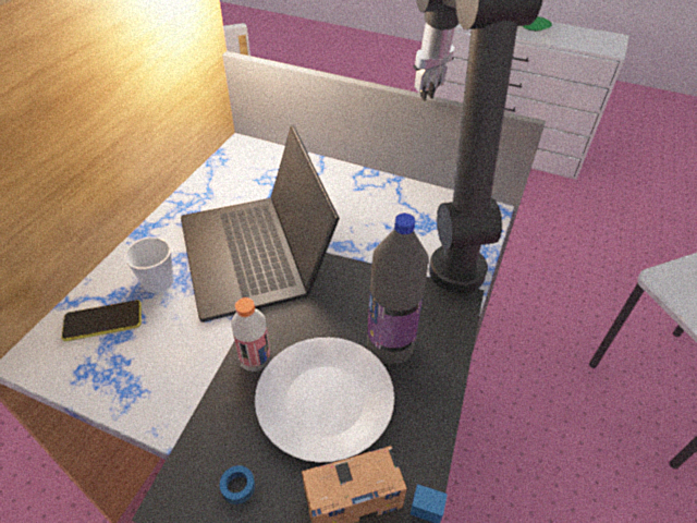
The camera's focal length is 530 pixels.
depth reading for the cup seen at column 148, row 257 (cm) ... 108.9
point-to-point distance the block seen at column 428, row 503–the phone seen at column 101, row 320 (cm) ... 67.7
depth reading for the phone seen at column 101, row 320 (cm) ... 101.7
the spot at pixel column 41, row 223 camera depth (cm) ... 96.2
